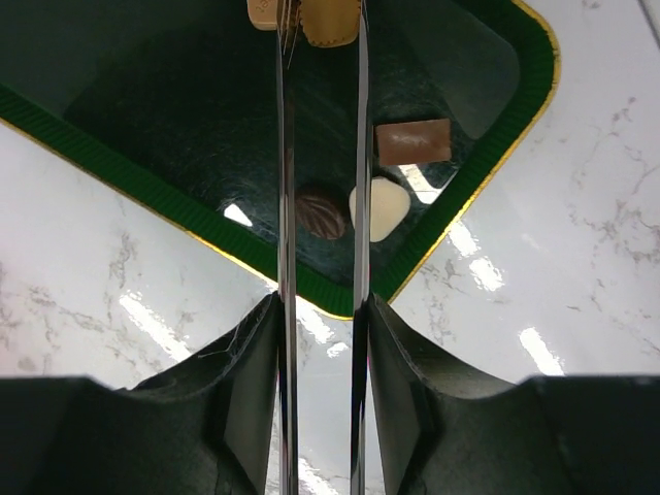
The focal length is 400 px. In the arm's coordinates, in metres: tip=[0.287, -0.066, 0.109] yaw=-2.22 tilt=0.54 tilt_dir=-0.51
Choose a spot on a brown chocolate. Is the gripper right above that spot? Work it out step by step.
Brown chocolate: at (423, 141)
Where the gripper would land: (335, 239)
Gap right in the picture ≈ 0.044 m
Gap up in the picture ≈ 0.052 m
Picture right, in the arm's axes = (cos(yaw), sin(yaw)) = (cos(-2.22), sin(-2.22)) = (-0.605, -0.797)
Picture up, in the arm's axes = (-sin(yaw), cos(yaw)) = (0.797, -0.605)
Move = gap right × picture right + gap up × picture up = 0.044 × (-0.605, -0.797) + 0.052 × (0.797, -0.605) = (0.015, -0.067) m
New position = tip + move = (0.287, -0.066) + (0.015, -0.067) = (0.302, -0.133) m
Distance to move = √(0.015² + (-0.067)²) = 0.069 m
Lined up (within 0.02 m)? 0.069 ≥ 0.02, so no
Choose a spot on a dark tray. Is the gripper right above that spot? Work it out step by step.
Dark tray: at (150, 92)
Where the gripper would land: (335, 239)
Gap right in the picture ≈ -0.102 m
Gap up in the picture ≈ 0.078 m
Picture right, in the arm's axes = (cos(yaw), sin(yaw)) = (cos(-2.22), sin(-2.22)) = (-0.605, -0.797)
Picture up, in the arm's axes = (-sin(yaw), cos(yaw)) = (0.797, -0.605)
Move = gap right × picture right + gap up × picture up = -0.102 × (-0.605, -0.797) + 0.078 × (0.797, -0.605) = (0.124, 0.034) m
New position = tip + move = (0.287, -0.066) + (0.124, 0.034) = (0.411, -0.032) m
Distance to move = √(0.124² + 0.034²) = 0.129 m
Lined up (within 0.02 m)? 0.129 ≥ 0.02, so no
